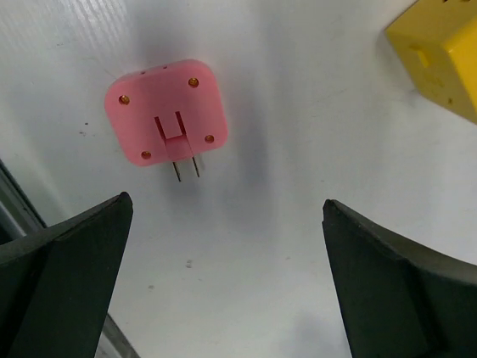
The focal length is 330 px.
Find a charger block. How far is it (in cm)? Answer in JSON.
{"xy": [451, 40], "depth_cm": 14.8}
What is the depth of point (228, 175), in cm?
23.4
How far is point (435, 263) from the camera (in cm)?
7.9
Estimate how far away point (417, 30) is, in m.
0.169
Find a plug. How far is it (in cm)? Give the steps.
Location: (165, 111)
Endpoints: (117, 137), (223, 110)
Apparent size = √((223 − 117)² + (137 − 110)²) = 109 px
Actual size ≈ 6.3 cm
Distance from the camera = focal length × actual size / apparent size = 330 × 6.3 / 109 = 19.1 cm
